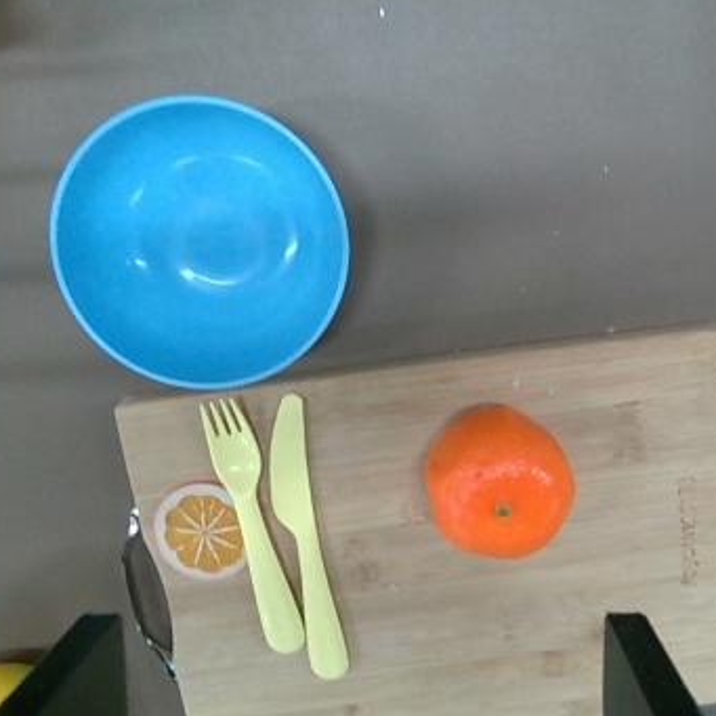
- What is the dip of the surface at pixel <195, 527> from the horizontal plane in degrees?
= 4
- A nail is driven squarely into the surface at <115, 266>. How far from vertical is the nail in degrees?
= 48
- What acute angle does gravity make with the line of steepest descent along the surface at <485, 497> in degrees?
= 82
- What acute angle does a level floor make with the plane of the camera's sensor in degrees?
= 17
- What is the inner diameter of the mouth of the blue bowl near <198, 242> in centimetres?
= 12.4
